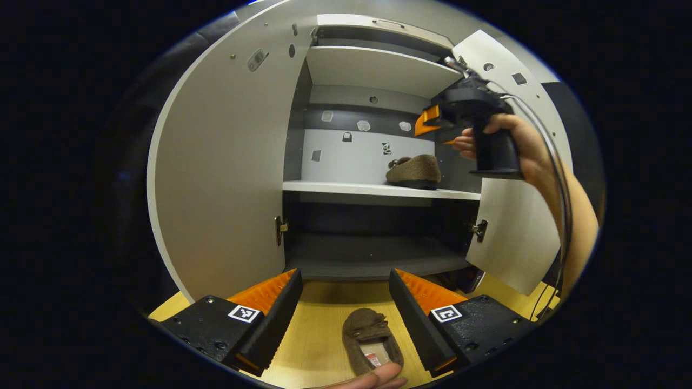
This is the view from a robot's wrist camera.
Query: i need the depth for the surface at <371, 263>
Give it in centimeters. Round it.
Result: 37
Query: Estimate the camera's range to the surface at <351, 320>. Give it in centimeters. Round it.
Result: 26
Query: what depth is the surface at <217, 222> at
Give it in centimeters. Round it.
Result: 13
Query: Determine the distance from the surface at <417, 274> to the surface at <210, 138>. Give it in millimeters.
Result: 425
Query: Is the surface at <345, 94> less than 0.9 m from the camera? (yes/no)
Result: yes
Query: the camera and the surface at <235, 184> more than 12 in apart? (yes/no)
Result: no
